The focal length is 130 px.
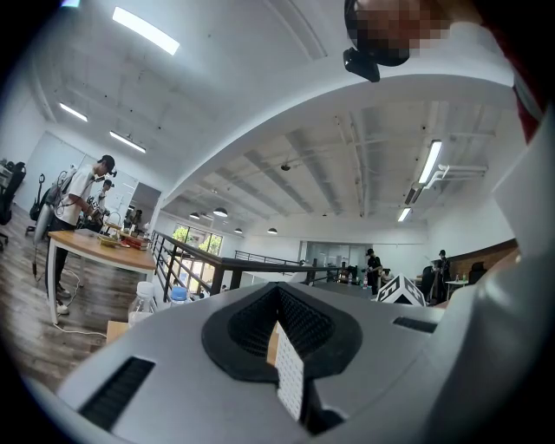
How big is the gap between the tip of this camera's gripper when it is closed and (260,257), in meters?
7.152

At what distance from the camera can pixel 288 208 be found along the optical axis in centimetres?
658.9

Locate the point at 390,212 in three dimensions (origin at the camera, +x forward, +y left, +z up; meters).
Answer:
(4.331, -4.610, 0.314)

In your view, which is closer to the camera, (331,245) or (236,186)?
(236,186)

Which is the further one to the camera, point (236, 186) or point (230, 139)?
point (236, 186)

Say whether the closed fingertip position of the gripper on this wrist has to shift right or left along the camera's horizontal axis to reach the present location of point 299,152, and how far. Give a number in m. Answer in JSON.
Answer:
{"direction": "right", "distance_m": 0.535}

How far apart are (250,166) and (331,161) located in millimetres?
2402

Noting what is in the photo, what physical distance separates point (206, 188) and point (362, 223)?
6.907 m

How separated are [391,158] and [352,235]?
145.60 inches

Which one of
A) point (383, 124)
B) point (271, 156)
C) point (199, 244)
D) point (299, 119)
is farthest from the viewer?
point (199, 244)

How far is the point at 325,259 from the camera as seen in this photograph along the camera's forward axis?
5722 millimetres

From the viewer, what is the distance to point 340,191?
4281mm

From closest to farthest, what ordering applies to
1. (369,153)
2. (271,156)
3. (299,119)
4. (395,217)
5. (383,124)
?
(299,119), (383,124), (369,153), (271,156), (395,217)

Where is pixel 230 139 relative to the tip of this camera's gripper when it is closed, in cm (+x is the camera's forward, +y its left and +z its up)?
(126.6, 55.6, 101.4)

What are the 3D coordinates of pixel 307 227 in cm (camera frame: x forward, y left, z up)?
(634.3, -152.3, -38.5)

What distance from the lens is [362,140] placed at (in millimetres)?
2041

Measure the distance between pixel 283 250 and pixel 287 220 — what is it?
156.8 cm

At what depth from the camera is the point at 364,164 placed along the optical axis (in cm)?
256.8

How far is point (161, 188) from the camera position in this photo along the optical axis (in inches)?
142.11

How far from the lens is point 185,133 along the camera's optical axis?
274.0cm

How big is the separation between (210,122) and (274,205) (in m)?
4.389

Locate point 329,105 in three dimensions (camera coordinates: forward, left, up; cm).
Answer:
(73.0, -37.8, 82.3)

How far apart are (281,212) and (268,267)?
221.82 inches

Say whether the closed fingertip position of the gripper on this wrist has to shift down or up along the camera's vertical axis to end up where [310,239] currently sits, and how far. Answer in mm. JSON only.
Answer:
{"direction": "down", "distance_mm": 898}

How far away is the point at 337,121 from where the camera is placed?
175.9cm

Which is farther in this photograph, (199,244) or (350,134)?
(199,244)

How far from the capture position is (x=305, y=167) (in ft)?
11.821
